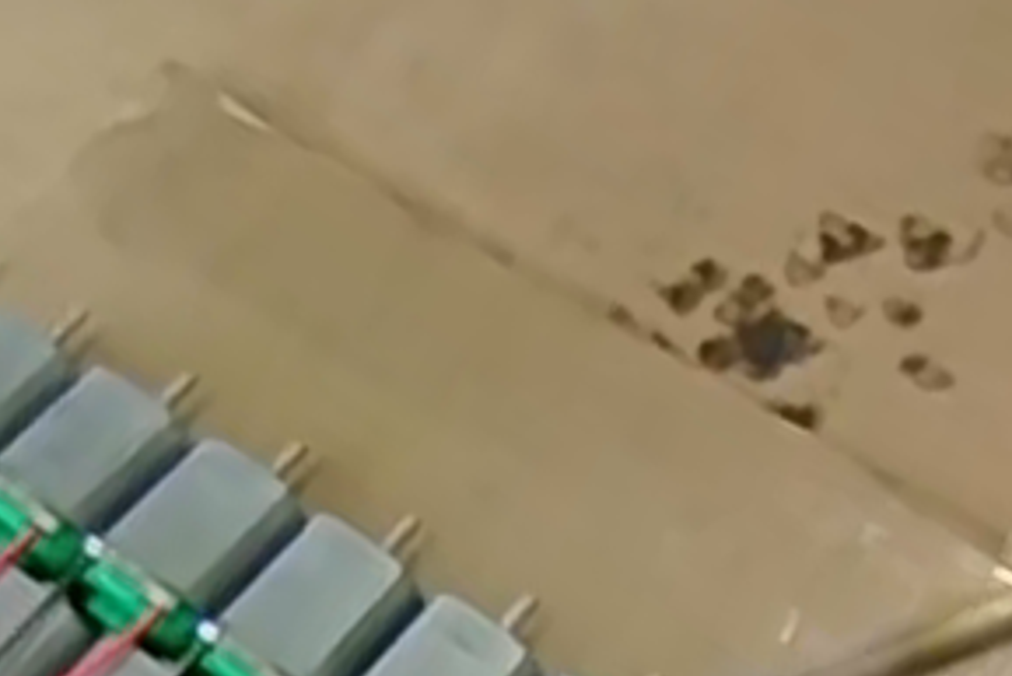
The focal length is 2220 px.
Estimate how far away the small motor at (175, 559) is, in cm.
28.8
